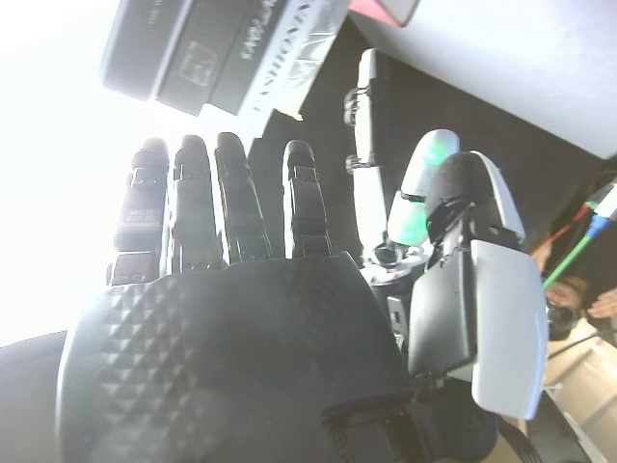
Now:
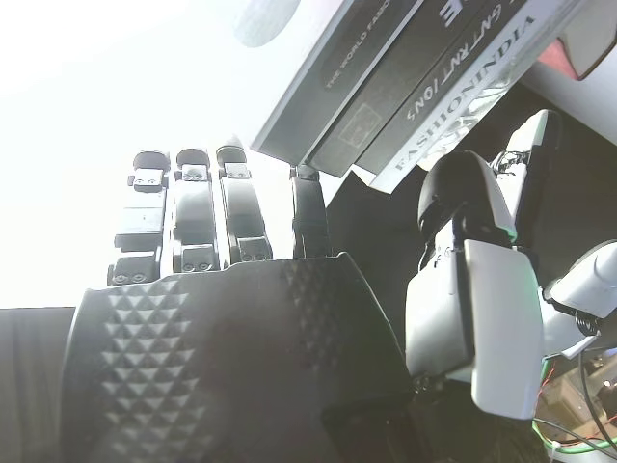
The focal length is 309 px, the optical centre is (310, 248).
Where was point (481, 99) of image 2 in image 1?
[312, 43]
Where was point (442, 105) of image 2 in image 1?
[273, 46]
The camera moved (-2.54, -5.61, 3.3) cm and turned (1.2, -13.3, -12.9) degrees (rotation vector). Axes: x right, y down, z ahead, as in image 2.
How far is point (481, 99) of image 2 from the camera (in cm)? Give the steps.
In image 1: (312, 43)
Lens distortion: too large to triangulate
Estimated depth ≈ 23.6 cm
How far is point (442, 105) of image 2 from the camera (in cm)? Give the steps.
In image 1: (273, 46)
Lens distortion: too large to triangulate
Estimated depth ≈ 21.0 cm
